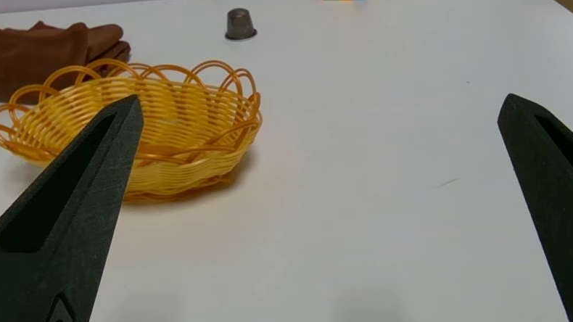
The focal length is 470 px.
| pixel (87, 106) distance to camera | 12.9 inches. |
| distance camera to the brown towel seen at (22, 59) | 16.6 inches. |
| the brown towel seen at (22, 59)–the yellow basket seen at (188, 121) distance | 7.9 inches. |
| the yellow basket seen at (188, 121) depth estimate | 13.4 inches. |
